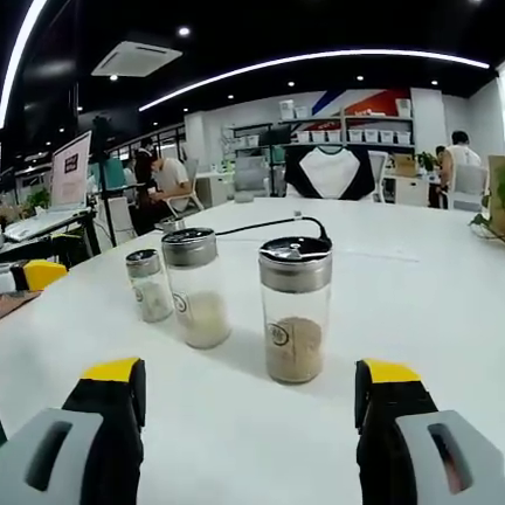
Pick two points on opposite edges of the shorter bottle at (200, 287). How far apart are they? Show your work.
Actual size ≈ 4.9 cm
Edges: (171, 292), (221, 284)
Size in pixels = √((221 − 171)² + (292 − 284)²) = 51 px
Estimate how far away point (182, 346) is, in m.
0.254
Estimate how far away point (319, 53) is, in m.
2.580
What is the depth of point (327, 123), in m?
4.387
